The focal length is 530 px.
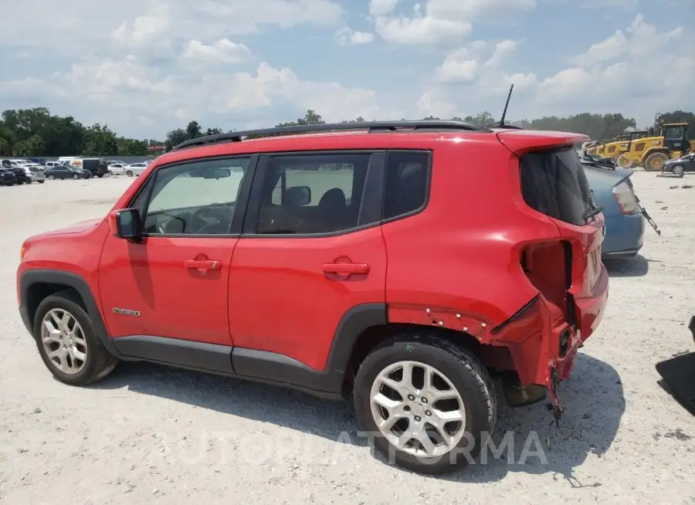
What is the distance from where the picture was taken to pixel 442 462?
2873 mm

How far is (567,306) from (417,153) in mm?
1180

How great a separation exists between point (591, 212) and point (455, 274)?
3.73 ft

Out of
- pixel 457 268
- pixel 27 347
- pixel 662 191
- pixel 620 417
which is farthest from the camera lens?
pixel 662 191

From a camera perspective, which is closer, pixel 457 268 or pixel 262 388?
pixel 457 268

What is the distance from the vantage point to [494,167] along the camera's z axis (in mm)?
2773

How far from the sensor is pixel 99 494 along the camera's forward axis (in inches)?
112

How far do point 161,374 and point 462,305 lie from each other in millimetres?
2813

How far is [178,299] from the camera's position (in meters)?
3.55

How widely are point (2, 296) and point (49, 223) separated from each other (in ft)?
31.4

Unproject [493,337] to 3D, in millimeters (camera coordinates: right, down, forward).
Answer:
(729, 428, 2668)

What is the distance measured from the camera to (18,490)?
290cm

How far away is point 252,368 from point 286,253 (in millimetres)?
798

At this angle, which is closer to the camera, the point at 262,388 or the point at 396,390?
the point at 396,390

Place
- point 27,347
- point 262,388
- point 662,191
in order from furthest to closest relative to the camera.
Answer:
1. point 662,191
2. point 27,347
3. point 262,388

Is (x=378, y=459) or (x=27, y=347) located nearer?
(x=378, y=459)

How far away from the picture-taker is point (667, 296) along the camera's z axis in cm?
598

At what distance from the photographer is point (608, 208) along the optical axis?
670 centimetres

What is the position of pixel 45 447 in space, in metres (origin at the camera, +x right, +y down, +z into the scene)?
(-1.88, 1.21, 3.31)

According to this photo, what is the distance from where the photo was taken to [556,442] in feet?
10.6

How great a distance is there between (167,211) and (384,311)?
1.97 meters

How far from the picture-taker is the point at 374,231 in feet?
9.68

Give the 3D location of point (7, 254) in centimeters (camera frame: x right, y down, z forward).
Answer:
(-640, 4, 1002)
